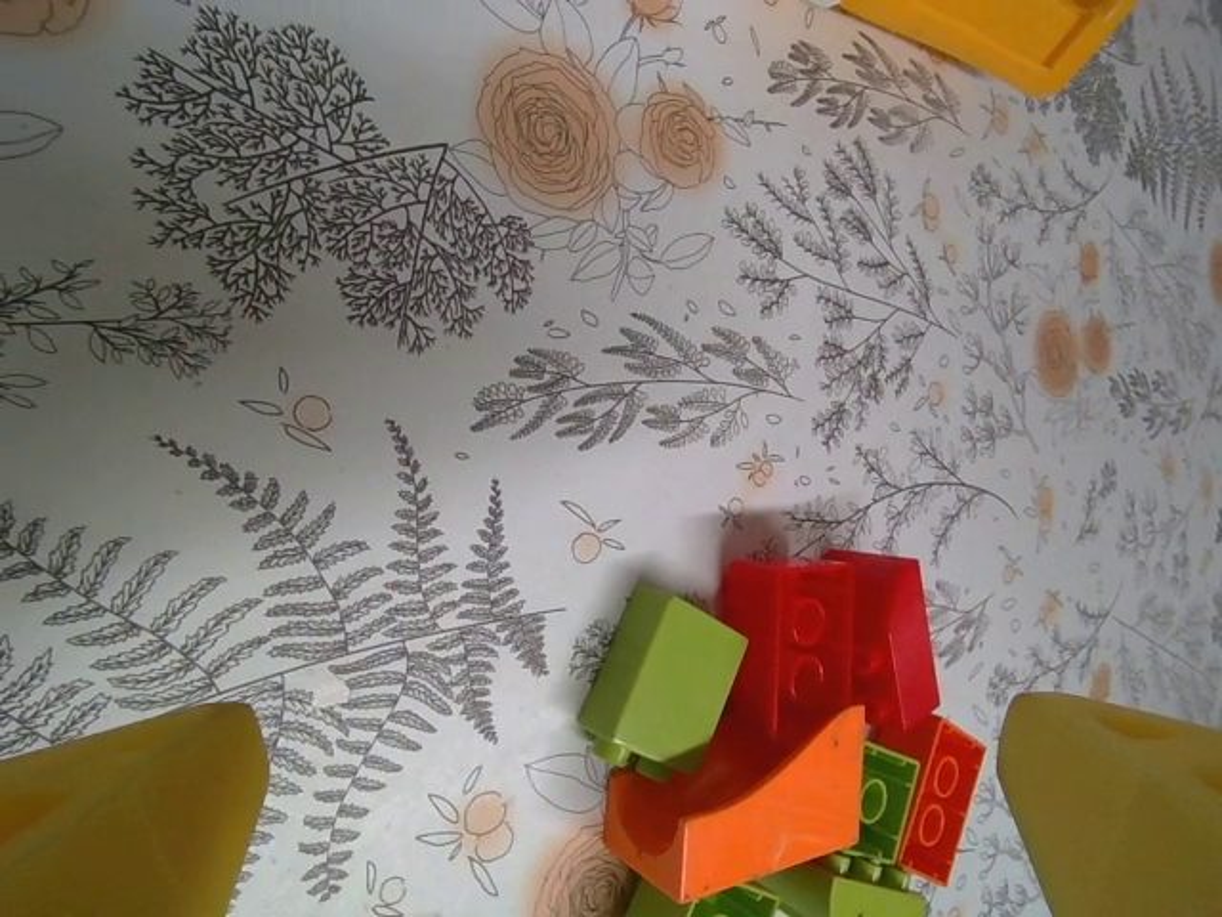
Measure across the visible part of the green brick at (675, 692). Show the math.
True span ≈ 3.4 cm
Edges: (602, 661), (720, 712)
Span in the image = √((720 - 602)² + (712 - 661)²) = 129 px
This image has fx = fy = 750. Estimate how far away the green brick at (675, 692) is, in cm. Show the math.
Depth = focal length × true span / span in the image = 750 × 3.4 / 129 = 19.8 cm
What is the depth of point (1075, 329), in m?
0.340
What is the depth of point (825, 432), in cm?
24.1
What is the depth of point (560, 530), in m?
0.185
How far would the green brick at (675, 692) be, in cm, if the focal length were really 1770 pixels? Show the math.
Depth = focal length × true span / span in the image = 1770 × 3.4 / 129 = 46.7 cm
